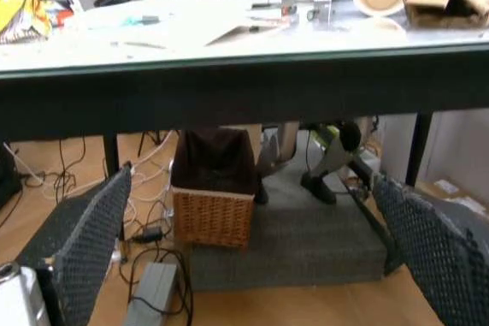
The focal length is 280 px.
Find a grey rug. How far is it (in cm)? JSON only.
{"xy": [307, 241], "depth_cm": 110.5}
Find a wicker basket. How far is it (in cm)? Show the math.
Position in the image: (210, 217)
Endpoints: (174, 214), (249, 221)
Size in the image = √((249 - 174)² + (221 - 214)²) = 75 px
Physical size ≈ 28.3 cm
Depth = focal length · physical size / size in the image = 280 · 28.3 / 75 = 105.7 cm
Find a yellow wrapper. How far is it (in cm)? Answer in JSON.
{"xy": [5, 16], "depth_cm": 29.9}
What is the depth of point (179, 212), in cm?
103.4
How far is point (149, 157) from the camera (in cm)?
198.7
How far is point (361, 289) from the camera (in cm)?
106.6
